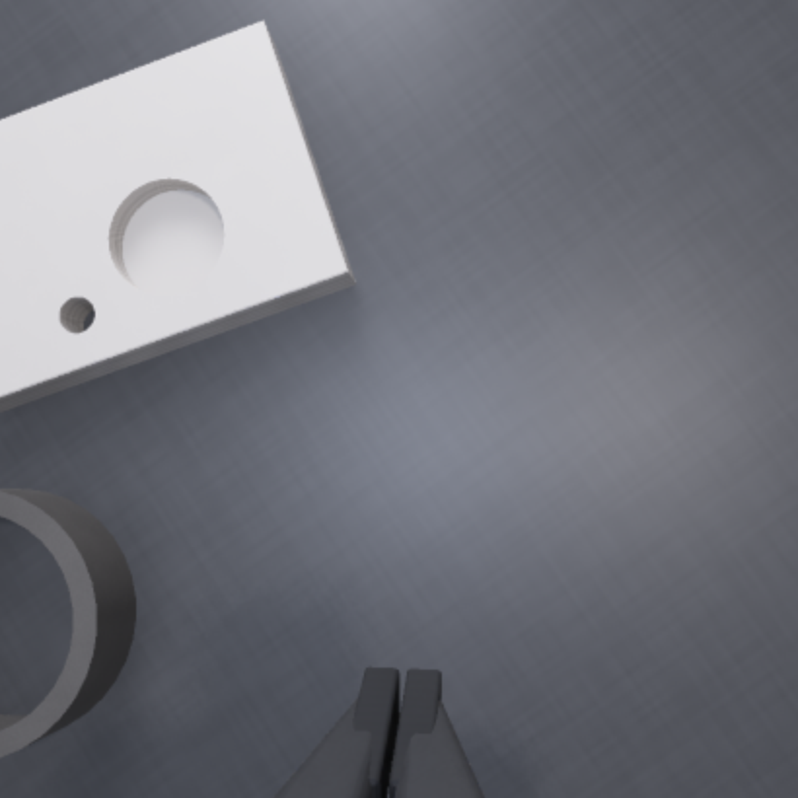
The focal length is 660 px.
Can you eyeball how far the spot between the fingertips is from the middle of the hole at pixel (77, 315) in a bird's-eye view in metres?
0.169 meters

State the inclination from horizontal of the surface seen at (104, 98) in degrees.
0 deg

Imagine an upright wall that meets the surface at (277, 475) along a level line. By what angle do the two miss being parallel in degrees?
90 deg

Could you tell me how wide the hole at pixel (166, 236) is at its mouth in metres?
0.043 meters

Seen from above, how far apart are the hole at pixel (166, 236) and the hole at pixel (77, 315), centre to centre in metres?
0.043 meters

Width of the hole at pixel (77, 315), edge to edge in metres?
0.014 meters

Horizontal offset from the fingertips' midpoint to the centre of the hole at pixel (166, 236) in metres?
0.164 meters

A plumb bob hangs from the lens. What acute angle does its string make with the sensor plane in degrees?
77 deg

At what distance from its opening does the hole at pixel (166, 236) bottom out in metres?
0.009 meters

